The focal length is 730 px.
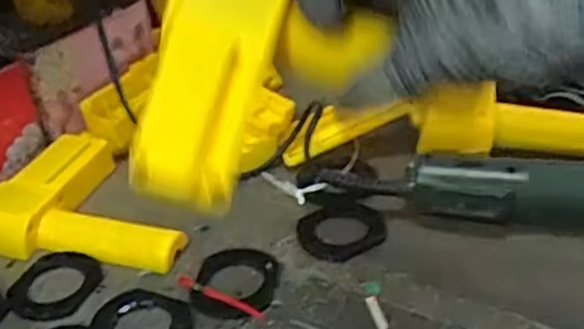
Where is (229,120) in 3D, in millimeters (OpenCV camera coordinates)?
(-26, -18, 306)

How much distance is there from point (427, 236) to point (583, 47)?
214 millimetres

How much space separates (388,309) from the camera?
42.0 centimetres

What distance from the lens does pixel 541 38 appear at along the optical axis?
0.281 m

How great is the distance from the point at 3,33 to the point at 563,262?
52.2 centimetres

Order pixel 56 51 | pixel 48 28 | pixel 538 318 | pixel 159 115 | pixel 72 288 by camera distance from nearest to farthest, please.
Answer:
pixel 159 115 → pixel 538 318 → pixel 72 288 → pixel 56 51 → pixel 48 28

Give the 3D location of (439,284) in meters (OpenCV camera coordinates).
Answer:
(0.089, 0.072, 0.438)

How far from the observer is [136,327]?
1.376 ft

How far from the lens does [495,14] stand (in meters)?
0.275

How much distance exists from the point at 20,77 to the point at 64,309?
195 millimetres

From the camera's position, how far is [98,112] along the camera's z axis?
579mm

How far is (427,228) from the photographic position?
1.573 ft

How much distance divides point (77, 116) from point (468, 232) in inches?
12.71

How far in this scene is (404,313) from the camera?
0.419m

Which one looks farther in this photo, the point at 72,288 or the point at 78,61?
the point at 78,61

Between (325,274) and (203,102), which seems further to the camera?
(325,274)

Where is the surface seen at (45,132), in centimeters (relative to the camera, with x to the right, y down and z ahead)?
(-19.4, -2.5, 57.5)

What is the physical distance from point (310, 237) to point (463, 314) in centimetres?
11.5

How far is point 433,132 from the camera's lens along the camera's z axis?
1.581ft

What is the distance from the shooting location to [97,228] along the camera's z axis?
48.4cm

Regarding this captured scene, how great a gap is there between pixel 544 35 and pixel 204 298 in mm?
251

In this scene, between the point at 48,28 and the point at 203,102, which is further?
the point at 48,28

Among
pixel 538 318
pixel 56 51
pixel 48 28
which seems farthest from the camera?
pixel 48 28
